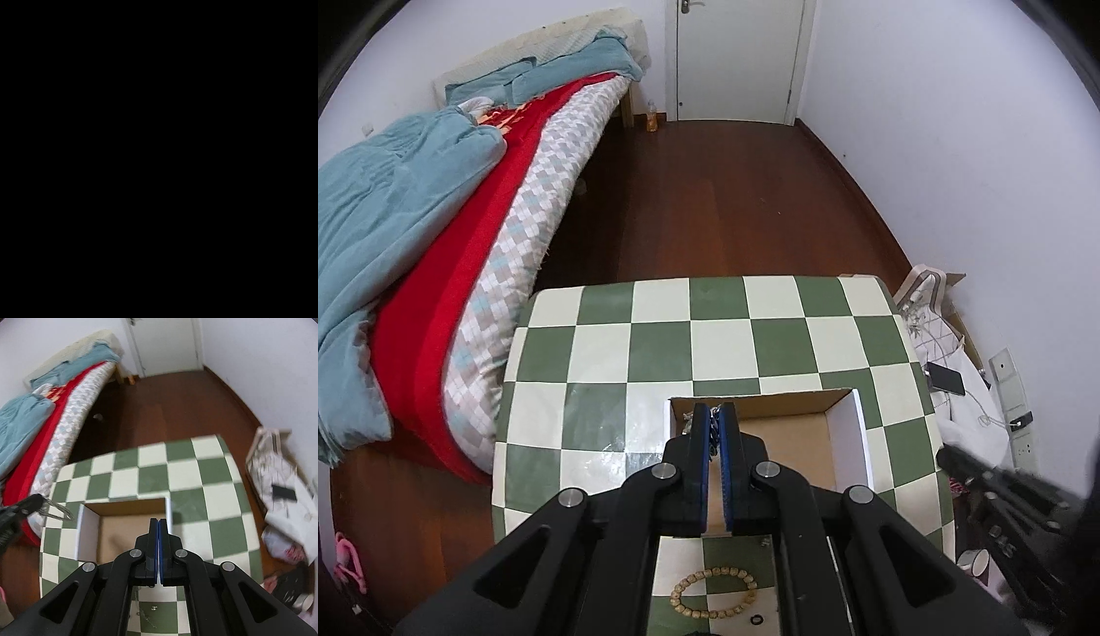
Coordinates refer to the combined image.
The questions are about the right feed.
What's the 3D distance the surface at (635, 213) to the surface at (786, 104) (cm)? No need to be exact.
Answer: 147 centimetres
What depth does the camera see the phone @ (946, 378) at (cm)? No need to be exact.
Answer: 58 centimetres
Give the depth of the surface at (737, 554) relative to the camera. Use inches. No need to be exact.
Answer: 9 inches
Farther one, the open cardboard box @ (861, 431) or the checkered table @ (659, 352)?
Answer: the checkered table
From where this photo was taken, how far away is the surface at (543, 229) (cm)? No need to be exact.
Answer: 48 centimetres
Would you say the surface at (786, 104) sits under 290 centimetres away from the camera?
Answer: yep
